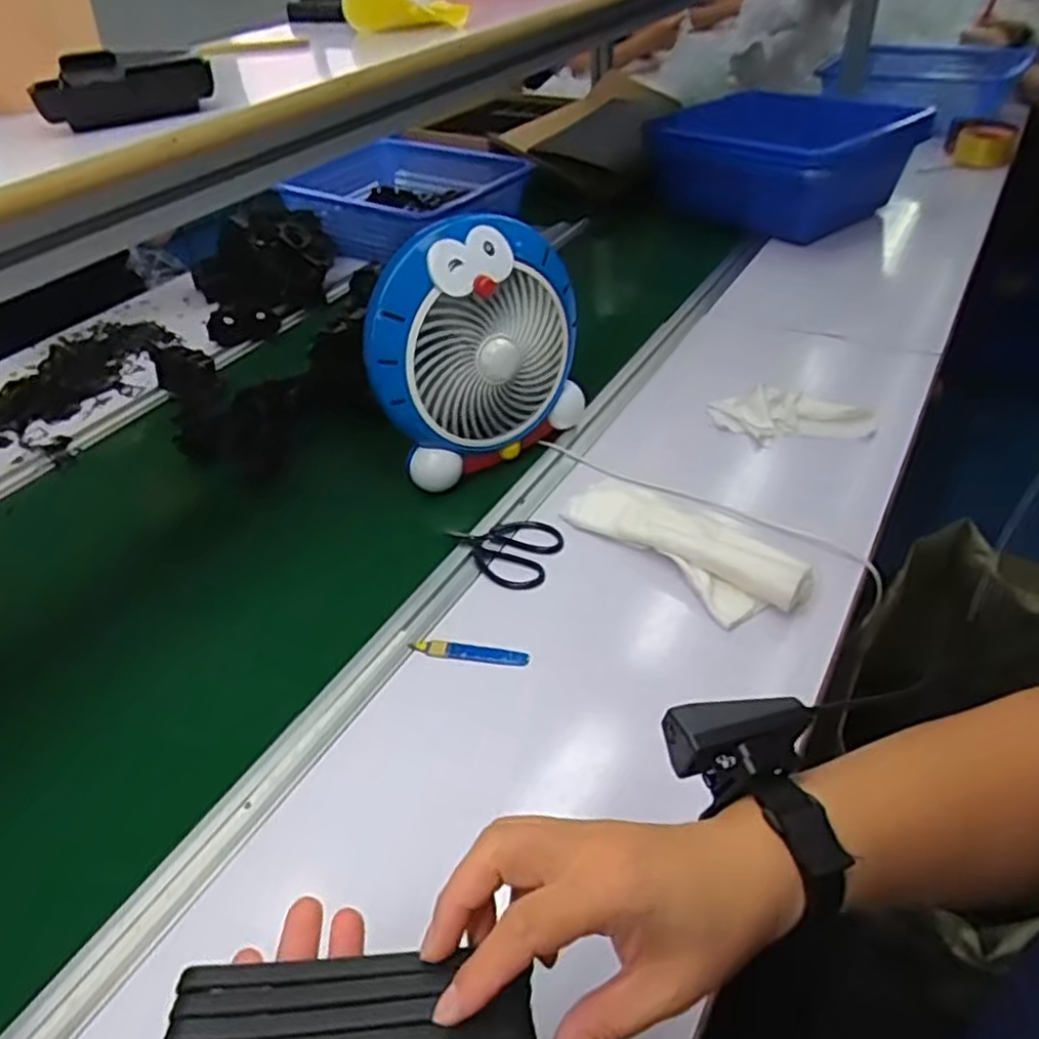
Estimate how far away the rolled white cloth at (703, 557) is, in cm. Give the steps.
Edges: (584, 490), (792, 611)
Physical size ≈ 21.8 cm
Apparent size = sqrt((792 - 584)^2 + (611 - 490)^2) = 241 px
Focal length ≈ 740 px
Distance from the camera = focal length * physical size / apparent size = 740 * 21.8 / 241 = 66.9 cm
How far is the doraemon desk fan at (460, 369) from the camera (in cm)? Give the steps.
Edges: (446, 217), (446, 491)
Physical size ≈ 28.1 cm
Apparent size = 491 - 217 = 274 px
Distance from the camera = focal length * physical size / apparent size = 740 * 28.1 / 274 = 75.9 cm
